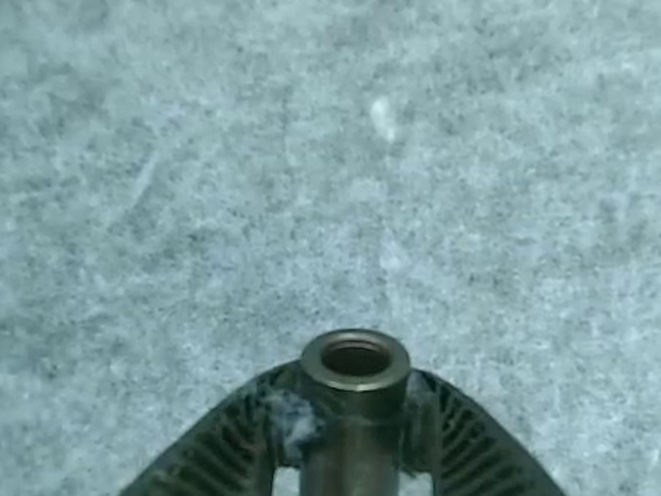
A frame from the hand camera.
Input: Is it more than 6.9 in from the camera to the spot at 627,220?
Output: No.
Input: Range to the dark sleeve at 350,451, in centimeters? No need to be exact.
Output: Its depth is about 11 cm.
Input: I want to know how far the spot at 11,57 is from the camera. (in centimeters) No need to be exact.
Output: 15 cm.
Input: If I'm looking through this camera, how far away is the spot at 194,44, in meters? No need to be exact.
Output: 0.15 m, roughly.
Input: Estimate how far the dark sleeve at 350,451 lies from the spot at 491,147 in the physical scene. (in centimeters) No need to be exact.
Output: It's about 7 cm.
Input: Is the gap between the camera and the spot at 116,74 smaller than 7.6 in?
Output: Yes.
